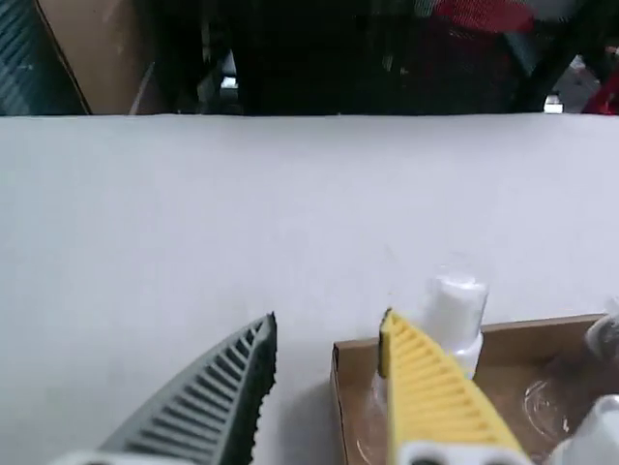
Tell me the distance from the viewpoint to the capped bottle at (455, 308). Use centimetres. Digits only. -> 15
Distance of the surface at (294, 380) relative to the capped bottle at (455, 308)? Use centimetres. Digits only. -> 14
Tell me the distance from the viewpoint to the surface at (595, 240). Use centimetres. Digits only. -> 33
Of the surface at (302, 309) and the surface at (314, 140), is the latter farther from the camera? -> yep
Let me know whether the surface at (294, 380) is farther from the camera than 10 centimeters. -> yep
What's the camera depth reading for the surface at (95, 433)? Use centimetres. Digits only. -> 25
How far off is the surface at (300, 172) from whoever took this picture? Use centimetres. Digits only. -> 37
